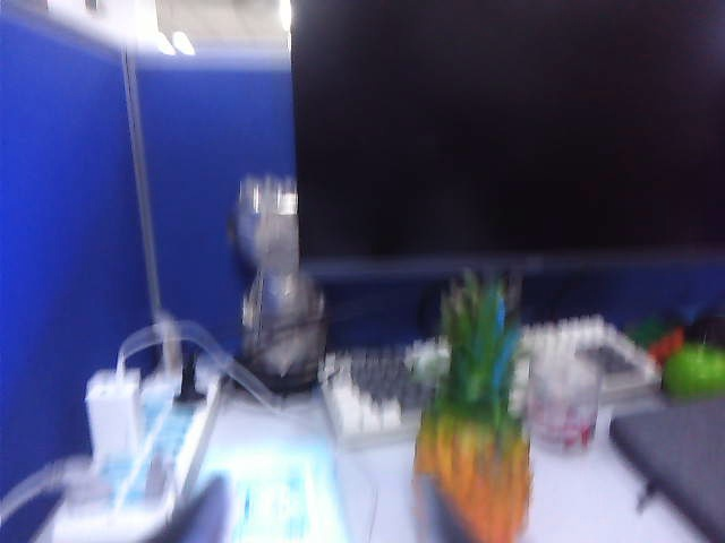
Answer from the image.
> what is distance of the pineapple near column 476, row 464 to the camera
About 40.2 cm.
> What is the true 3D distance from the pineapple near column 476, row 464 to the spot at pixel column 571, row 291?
About 51.0 cm.
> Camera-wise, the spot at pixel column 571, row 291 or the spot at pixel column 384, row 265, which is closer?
The spot at pixel column 384, row 265.
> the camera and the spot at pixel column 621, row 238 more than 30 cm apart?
Yes.
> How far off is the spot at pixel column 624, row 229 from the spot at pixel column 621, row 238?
About 1.3 cm.
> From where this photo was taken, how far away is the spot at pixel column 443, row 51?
About 59.8 cm.
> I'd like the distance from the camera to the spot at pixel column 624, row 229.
About 68.8 cm.
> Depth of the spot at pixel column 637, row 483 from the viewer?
About 52.1 cm.
